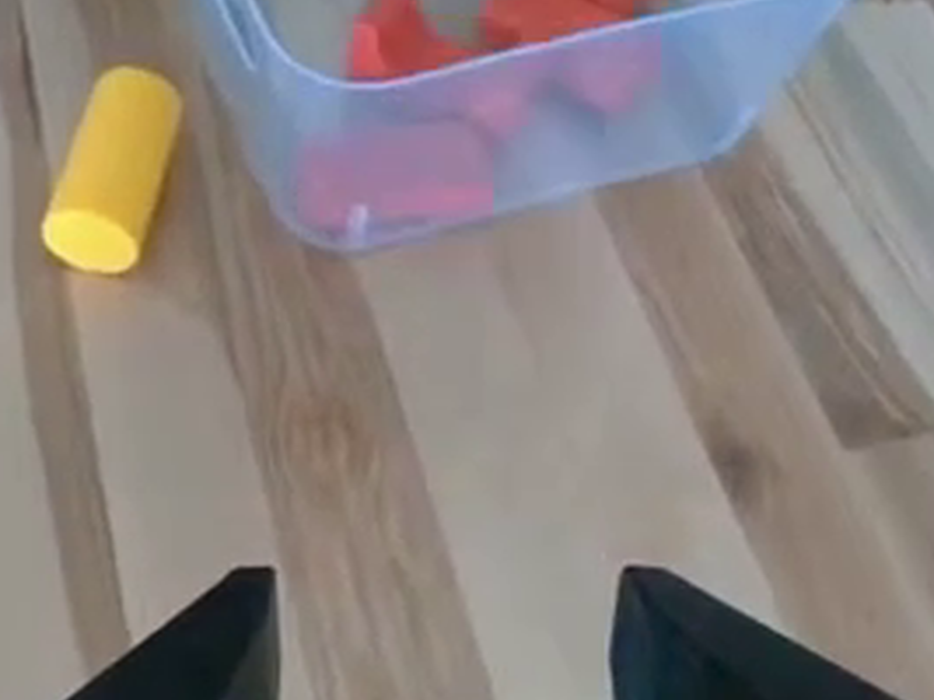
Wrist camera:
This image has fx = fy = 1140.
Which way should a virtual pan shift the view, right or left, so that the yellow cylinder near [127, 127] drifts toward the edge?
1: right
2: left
1
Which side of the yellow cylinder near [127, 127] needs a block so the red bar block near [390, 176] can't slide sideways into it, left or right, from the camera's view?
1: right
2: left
1
